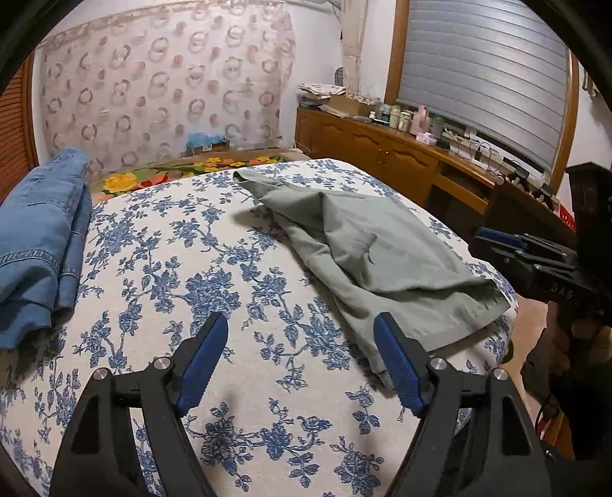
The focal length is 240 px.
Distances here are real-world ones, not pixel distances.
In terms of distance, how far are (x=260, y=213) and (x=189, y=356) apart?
233 mm

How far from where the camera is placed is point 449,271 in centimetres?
23.3

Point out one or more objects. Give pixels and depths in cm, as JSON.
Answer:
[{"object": "wooden cabinet", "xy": [383, 153], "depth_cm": 134.8}, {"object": "blue floral sheet", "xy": [172, 249], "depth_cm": 22.5}]

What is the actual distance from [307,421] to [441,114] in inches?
73.10

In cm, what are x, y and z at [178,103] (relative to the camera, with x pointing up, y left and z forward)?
(118.5, 92.7, 135.0)

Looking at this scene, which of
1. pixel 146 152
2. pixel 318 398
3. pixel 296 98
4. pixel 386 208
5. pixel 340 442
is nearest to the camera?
pixel 340 442

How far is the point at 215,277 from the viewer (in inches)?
8.05

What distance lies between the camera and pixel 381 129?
1.330 meters

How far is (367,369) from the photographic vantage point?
0.156 m

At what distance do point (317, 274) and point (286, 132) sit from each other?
2.122 meters

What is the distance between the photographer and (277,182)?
263 mm

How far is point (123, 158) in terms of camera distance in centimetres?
134.6

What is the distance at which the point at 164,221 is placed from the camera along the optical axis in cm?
25.9

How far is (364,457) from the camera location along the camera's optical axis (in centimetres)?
10.5

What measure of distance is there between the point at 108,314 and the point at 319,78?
7.788 feet

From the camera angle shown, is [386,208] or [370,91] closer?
[386,208]

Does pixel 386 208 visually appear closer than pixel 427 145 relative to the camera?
Yes

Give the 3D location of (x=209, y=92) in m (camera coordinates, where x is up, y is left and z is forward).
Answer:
(1.299, 0.707, 1.422)
